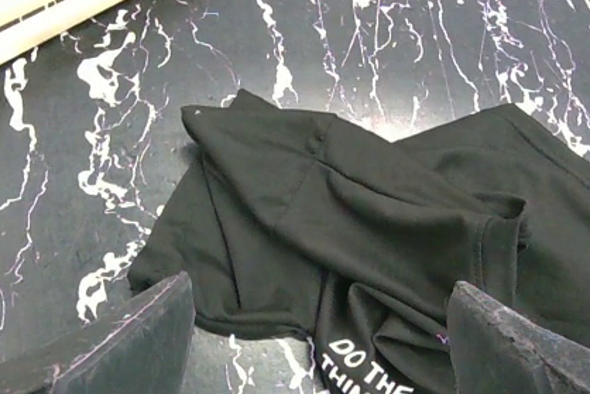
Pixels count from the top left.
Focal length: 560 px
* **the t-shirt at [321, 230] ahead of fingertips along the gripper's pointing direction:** 13 cm.
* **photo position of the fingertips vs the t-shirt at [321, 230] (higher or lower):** Lower.
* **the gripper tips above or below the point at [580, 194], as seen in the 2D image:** Below.
